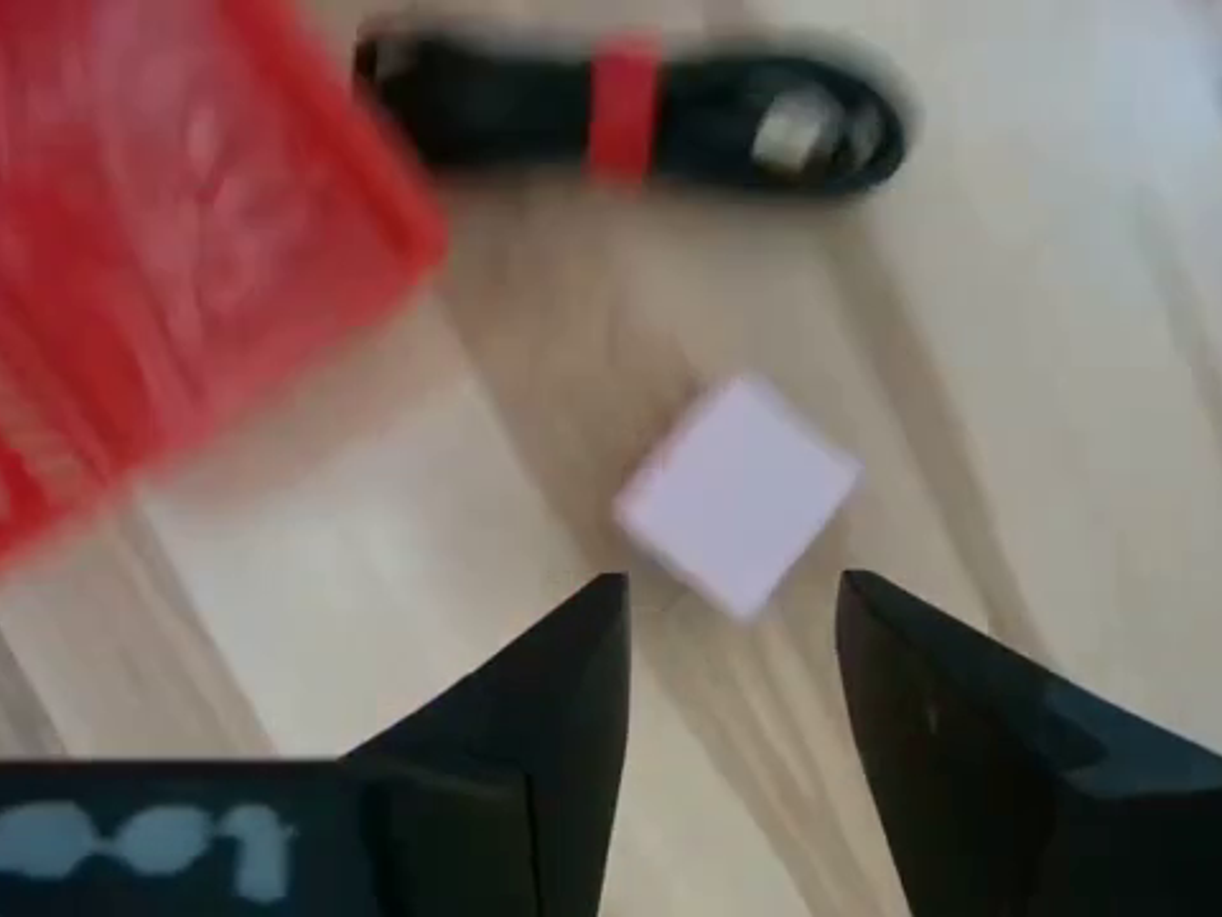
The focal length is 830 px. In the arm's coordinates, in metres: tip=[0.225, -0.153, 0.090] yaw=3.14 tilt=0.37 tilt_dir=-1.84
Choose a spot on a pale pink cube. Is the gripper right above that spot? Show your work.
Pale pink cube: at (737, 492)
Where the gripper would land: (676, 554)
Gap right in the image ~ 0.014 m
Gap up in the image ~ 0.014 m
Image right, in the arm's axes = (cos(yaw), sin(yaw)) = (cos(3.14), sin(3.14)) = (-1.000, 0.002)
Image up, in the arm's axes = (-sin(yaw), cos(yaw)) = (-0.002, -1.000)
Move = gap right * image right + gap up * image up = 0.014 * (-1.000, 0.002) + 0.014 * (-0.002, -1.000) = (-0.014, -0.014) m
Target = tip + move = (0.225, -0.153) + (-0.014, -0.014) = (0.211, -0.167) m
Distance to move = sqrt((-0.014)**2 + (-0.014)**2) = 0.01980 m
Lined up (within 0.02 m)? 0.01980 < 0.02, so yes
